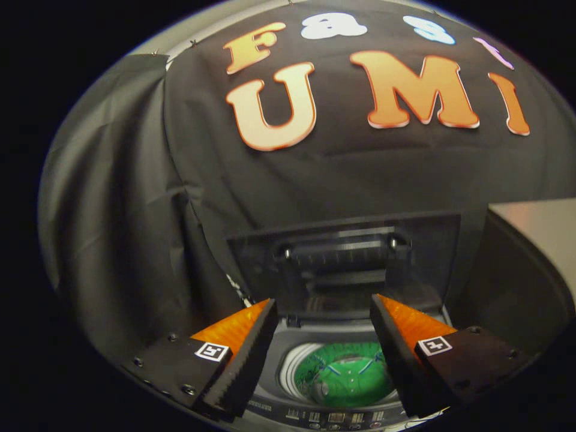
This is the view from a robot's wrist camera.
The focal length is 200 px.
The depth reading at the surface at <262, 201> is 71 cm.
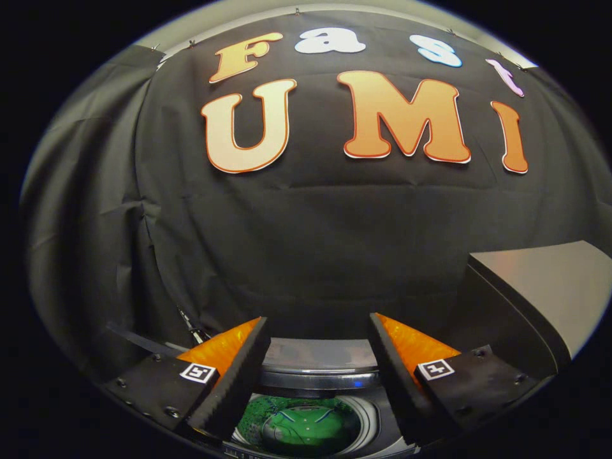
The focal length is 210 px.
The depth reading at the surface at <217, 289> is 74 cm.
